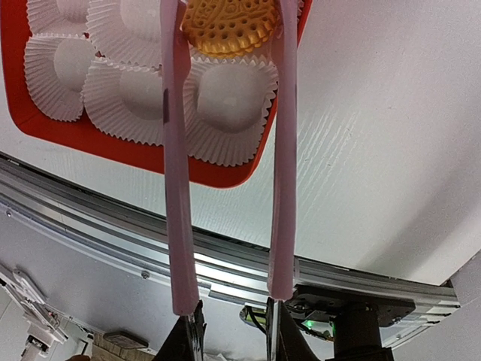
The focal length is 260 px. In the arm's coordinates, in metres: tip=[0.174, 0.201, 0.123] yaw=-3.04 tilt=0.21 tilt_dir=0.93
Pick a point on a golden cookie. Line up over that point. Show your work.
Golden cookie: pixel (229, 26)
Going straight down, the gripper lands at: (256, 153)
Error right in the picture ~ -0.013 m
Error up in the picture ~ 0.094 m
Picture right, in the arm's axes = (cos(yaw), sin(yaw)) = (cos(-3.04), sin(-3.04)) = (-0.995, -0.101)
Picture up, in the arm's axes = (-sin(yaw), cos(yaw)) = (0.101, -0.995)
Move = error right * picture right + error up * picture up = -0.013 * (-0.995, -0.101) + 0.094 * (0.101, -0.995) = (0.022, -0.092) m
Goal = tip + move = (0.174, 0.201) + (0.022, -0.092) = (0.196, 0.109) m
Length of the move = sqrt(0.022**2 + (-0.092)**2) = 0.095 m
Lined up already (within 0.02 m)? 0.095 >= 0.02, so no
